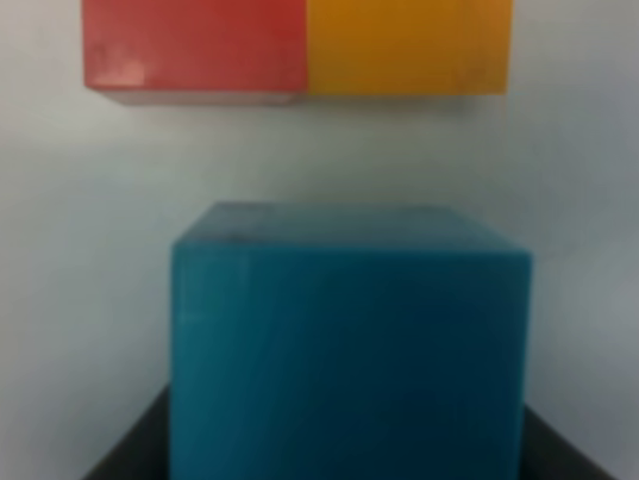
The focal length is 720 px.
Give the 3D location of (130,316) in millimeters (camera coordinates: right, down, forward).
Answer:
(-48, 19, 182)

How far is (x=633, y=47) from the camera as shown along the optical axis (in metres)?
0.188

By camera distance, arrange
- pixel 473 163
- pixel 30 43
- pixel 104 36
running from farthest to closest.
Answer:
pixel 473 163
pixel 30 43
pixel 104 36

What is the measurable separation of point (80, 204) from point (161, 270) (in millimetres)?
25

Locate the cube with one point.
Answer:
(350, 349)

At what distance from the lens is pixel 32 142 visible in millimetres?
171

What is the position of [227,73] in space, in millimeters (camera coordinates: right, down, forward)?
(-18, -32, 138)

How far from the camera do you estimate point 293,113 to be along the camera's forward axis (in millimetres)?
179

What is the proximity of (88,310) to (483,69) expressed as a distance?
0.110 metres

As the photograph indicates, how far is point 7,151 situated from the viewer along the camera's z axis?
0.170m

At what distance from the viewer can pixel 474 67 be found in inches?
5.65

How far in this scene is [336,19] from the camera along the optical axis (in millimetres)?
138

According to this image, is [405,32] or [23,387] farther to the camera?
[23,387]

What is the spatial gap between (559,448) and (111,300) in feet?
0.366

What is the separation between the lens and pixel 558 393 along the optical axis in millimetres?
204

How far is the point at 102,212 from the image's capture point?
17.6 centimetres

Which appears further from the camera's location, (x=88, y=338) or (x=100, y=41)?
(x=88, y=338)
